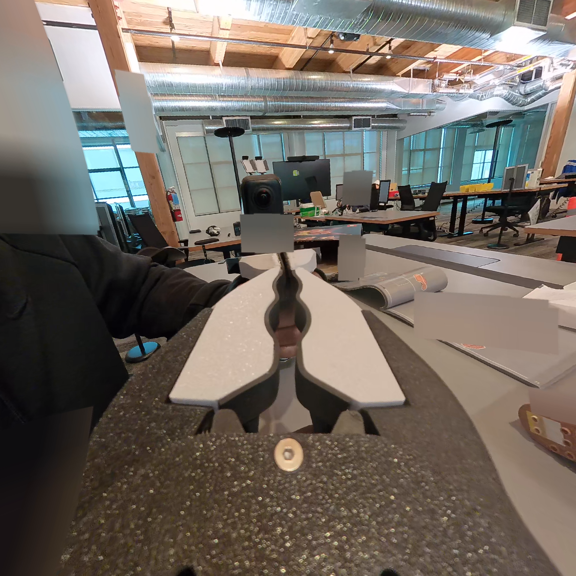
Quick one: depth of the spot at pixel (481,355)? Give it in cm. 26.1 cm.
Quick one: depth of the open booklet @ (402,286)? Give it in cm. 38.0 cm.
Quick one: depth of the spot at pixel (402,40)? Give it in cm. 424.0 cm.
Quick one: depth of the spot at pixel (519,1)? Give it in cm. 270.8 cm.
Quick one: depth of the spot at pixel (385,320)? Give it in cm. 35.6 cm.
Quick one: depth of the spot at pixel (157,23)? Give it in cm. 331.3 cm.
